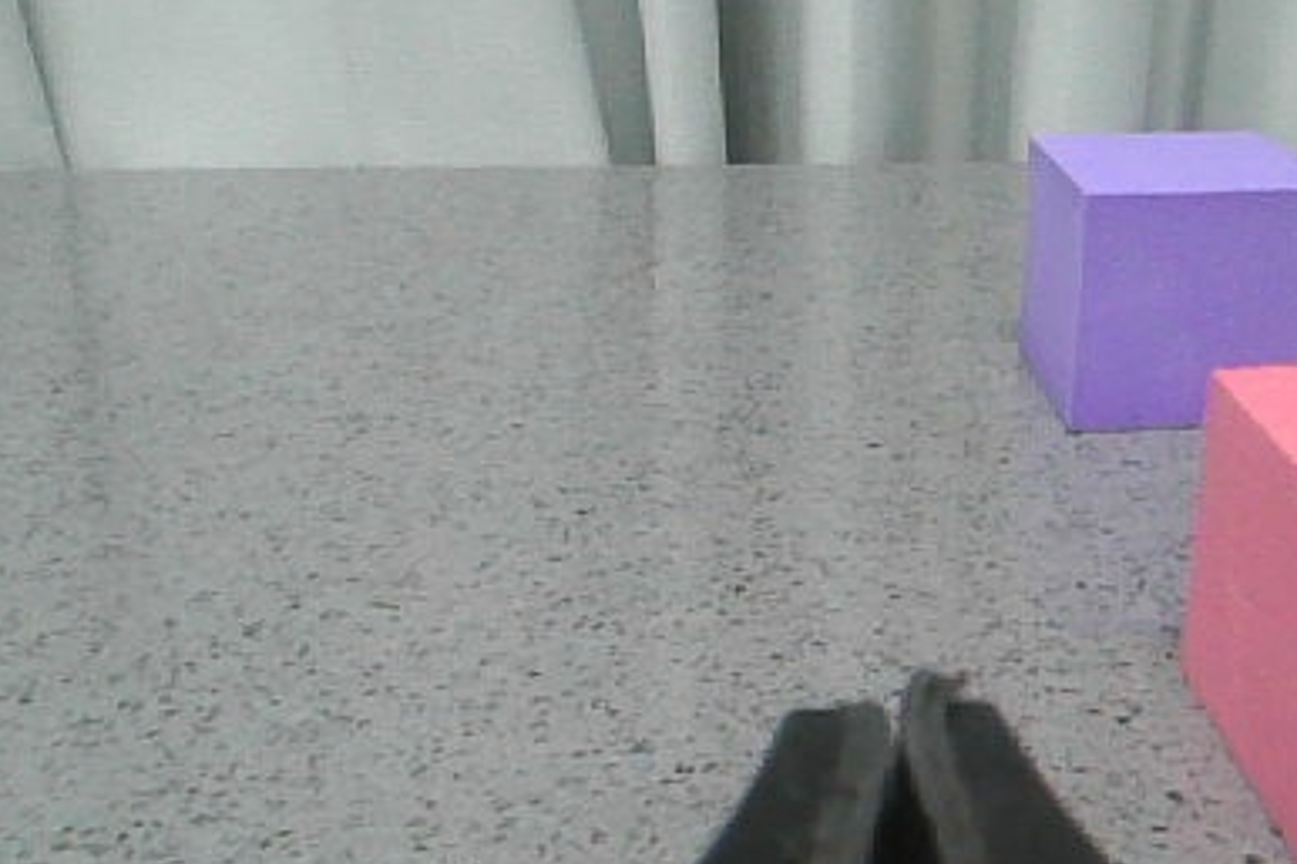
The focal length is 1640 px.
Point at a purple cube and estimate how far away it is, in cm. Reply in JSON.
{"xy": [1177, 250], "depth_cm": 38.3}
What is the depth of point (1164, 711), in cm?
28.6
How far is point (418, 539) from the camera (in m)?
0.34
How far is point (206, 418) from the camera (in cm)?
39.9
